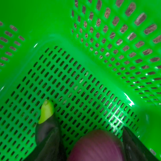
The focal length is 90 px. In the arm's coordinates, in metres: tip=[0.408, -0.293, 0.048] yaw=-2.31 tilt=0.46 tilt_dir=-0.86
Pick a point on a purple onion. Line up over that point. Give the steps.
Purple onion: at (97, 146)
Going straight down, the gripper lands at: (88, 119)
Offset right in the image ≈ 0.008 m
Offset up in the image ≈ -0.010 m
Image right, in the arm's axes = (cos(yaw), sin(yaw)) = (cos(-2.31), sin(-2.31)) = (-0.674, -0.739)
Image up, in the arm's axes = (-sin(yaw), cos(yaw)) = (0.739, -0.674)
Move = offset right * image right + offset up * image up = 0.008 * (-0.674, -0.739) + (-0.010) * (0.739, -0.674) = (-0.013, 0.001) m
Goal = tip + move = (0.408, -0.293) + (-0.013, 0.001) = (0.395, -0.292) m
Distance to move = sqrt((-0.013)^2 + 0.001^2) = 0.013 m
Already lined up (within 0.02 m)? 0.013 < 0.02, so yes
